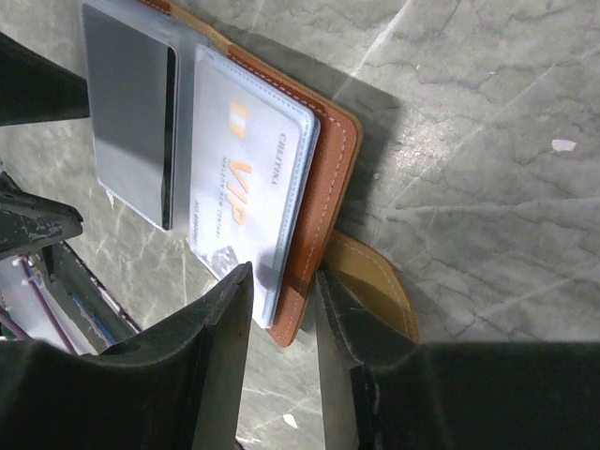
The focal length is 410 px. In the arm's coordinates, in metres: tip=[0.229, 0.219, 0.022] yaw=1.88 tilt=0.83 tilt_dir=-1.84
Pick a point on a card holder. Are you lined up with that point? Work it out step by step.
Card holder: pixel (366, 271)
Where the gripper would land, going straight down: (282, 274)
Offset right in the picture ~ 0.030 m
Offset up in the picture ~ 0.010 m
Picture right, in the arm's axes = (cos(yaw), sin(yaw)) = (cos(1.88), sin(1.88)) = (-0.304, 0.953)
Picture up, in the arm's axes = (-sin(yaw), cos(yaw)) = (-0.953, -0.304)
Move = offset right * picture right + offset up * picture up = 0.030 * (-0.304, 0.953) + 0.010 * (-0.953, -0.304) = (-0.019, 0.026) m
Goal = tip + move = (0.229, 0.219) + (-0.019, 0.026) = (0.210, 0.245) m
Length of the move = sqrt((-0.019)**2 + 0.026**2) = 0.032 m
Lined up (within 0.02 m)? 0.032 >= 0.02, so no
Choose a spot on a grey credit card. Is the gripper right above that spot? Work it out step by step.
Grey credit card: pixel (256, 128)
Where the gripper would land, going straight down: (282, 274)
Offset right in the picture ~ -0.007 m
Offset up in the picture ~ 0.053 m
Picture right, in the arm's axes = (cos(yaw), sin(yaw)) = (cos(1.88), sin(1.88)) = (-0.304, 0.953)
Picture up, in the arm's axes = (-sin(yaw), cos(yaw)) = (-0.953, -0.304)
Move = offset right * picture right + offset up * picture up = -0.007 * (-0.304, 0.953) + 0.053 * (-0.953, -0.304) = (-0.048, -0.023) m
Goal = tip + move = (0.229, 0.219) + (-0.048, -0.023) = (0.181, 0.196) m
Length of the move = sqrt((-0.048)**2 + (-0.023)**2) = 0.053 m
Lined up (within 0.02 m)? 0.053 >= 0.02, so no
